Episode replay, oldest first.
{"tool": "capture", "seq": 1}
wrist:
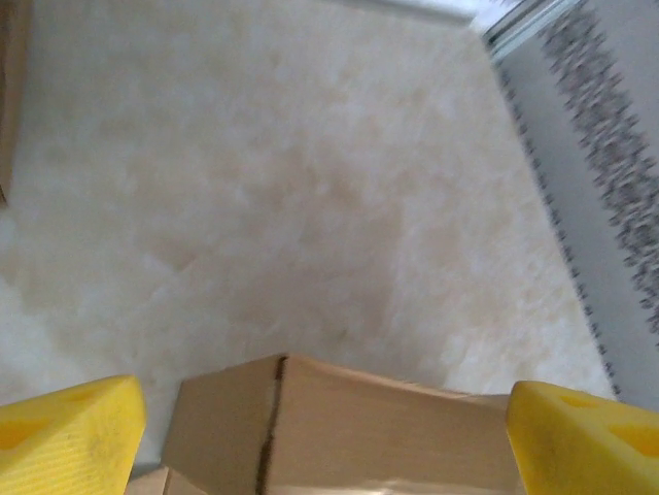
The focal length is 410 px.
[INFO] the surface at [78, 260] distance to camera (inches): 10.1
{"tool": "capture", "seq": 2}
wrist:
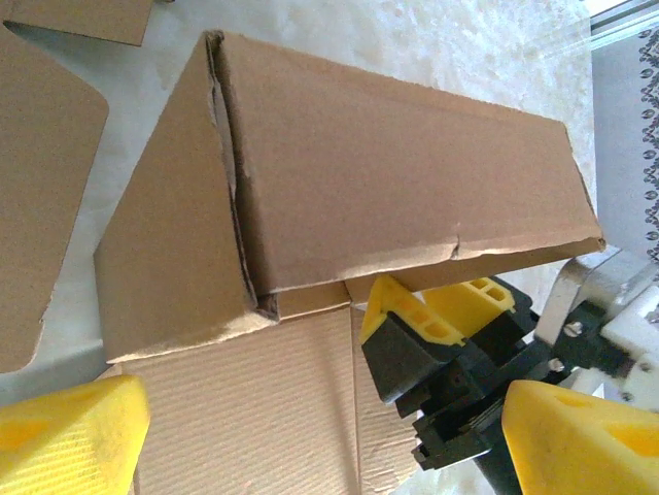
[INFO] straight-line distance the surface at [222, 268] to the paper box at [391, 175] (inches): 1.7
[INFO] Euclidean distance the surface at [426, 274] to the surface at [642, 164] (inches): 22.9
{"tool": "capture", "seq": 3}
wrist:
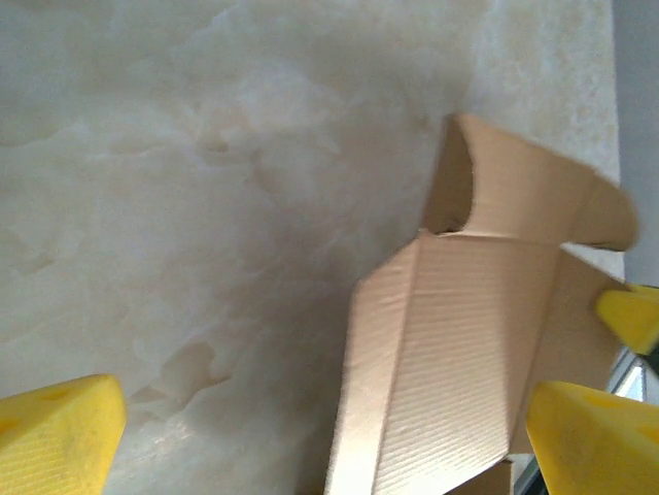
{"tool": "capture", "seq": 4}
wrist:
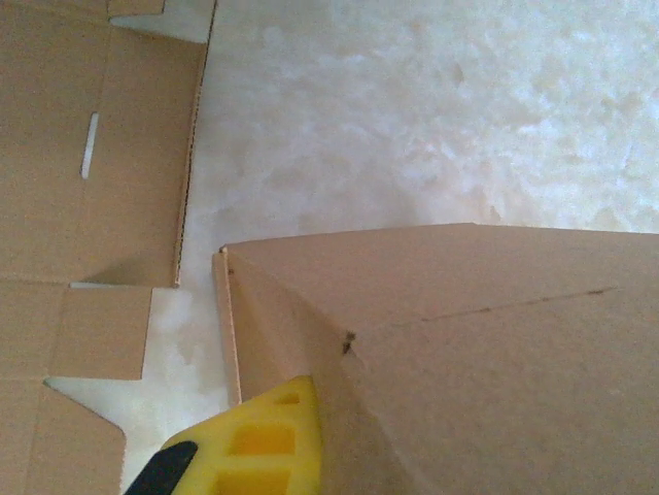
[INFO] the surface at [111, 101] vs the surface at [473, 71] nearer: surface at [111, 101]
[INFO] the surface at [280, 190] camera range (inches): 10.0
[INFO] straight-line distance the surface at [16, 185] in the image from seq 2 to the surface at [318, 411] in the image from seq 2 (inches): 8.1
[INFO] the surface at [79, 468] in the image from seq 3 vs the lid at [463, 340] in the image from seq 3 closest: surface at [79, 468] in the image from seq 3
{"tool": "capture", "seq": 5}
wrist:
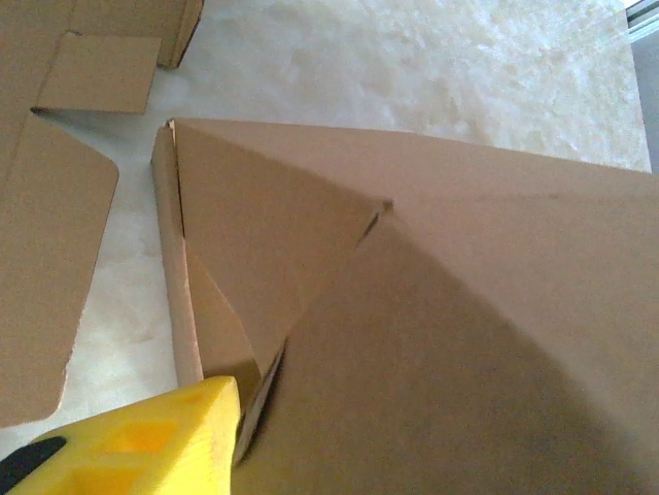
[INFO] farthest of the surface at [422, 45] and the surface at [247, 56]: surface at [422, 45]
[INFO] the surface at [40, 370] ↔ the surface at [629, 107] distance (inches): 26.1
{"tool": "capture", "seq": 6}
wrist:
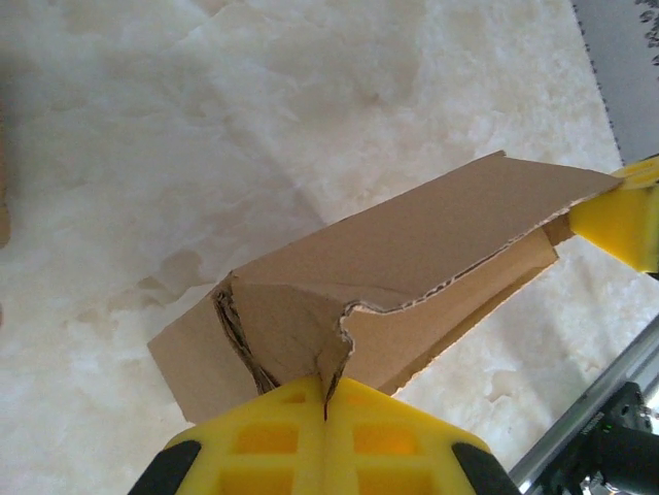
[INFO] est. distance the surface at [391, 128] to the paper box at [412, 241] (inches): 10.1
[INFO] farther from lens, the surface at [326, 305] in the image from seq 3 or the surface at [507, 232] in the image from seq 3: surface at [326, 305] in the image from seq 3
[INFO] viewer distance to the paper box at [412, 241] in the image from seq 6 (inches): 4.6
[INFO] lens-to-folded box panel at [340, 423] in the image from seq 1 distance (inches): 6.1
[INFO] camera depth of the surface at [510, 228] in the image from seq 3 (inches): 7.9
